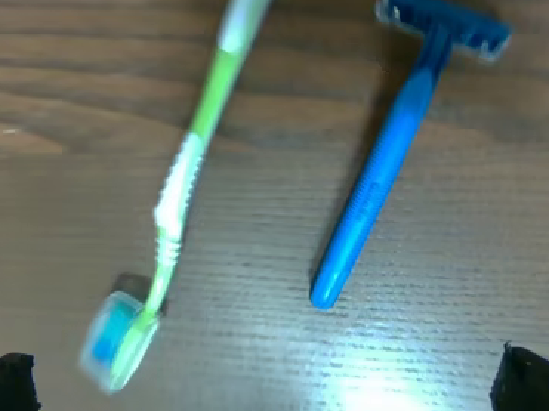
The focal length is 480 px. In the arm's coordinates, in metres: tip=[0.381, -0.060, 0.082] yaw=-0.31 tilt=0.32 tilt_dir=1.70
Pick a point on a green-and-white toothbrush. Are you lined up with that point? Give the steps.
Green-and-white toothbrush: at (125, 324)
Spot straight below the gripper: (286, 253)
Error right in the picture ≈ -0.063 m
Error up in the picture ≈ -0.030 m
Picture right, in the arm's axes = (cos(yaw), sin(yaw)) = (cos(-0.31), sin(-0.31)) = (0.952, -0.305)
Picture up, in the arm's axes = (-sin(yaw), cos(yaw)) = (0.305, 0.952)
Move = error right × picture right + error up × picture up = -0.063 × (0.952, -0.305) + (-0.030) × (0.305, 0.952) = (-0.069, -0.009) m
Target = tip + move = (0.381, -0.060) + (-0.069, -0.009) = (0.312, -0.069) m
Length of the move = √((-0.069)² + (-0.009)²) = 0.070 m
Lined up (within 0.02 m)? 0.070 ≥ 0.02, so no
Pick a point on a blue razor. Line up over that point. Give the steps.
Blue razor: at (453, 27)
Spot straight below the gripper: (286, 253)
Error right in the picture ≈ 0.053 m
Error up in the picture ≈ 0.081 m
Picture right, in the arm's axes = (cos(yaw), sin(yaw)) = (cos(-0.31), sin(-0.31)) = (0.952, -0.305)
Picture up, in the arm's axes = (-sin(yaw), cos(yaw)) = (0.305, 0.952)
Move = error right × picture right + error up × picture up = 0.053 × (0.952, -0.305) + 0.081 × (0.305, 0.952) = (0.075, 0.061) m
Target = tip + move = (0.381, -0.060) + (0.075, 0.061) = (0.456, 0.001) m
Length of the move = √(0.075² + 0.061²) = 0.097 m
Lined up already (within 0.02 m)? 0.097 ≥ 0.02, so no
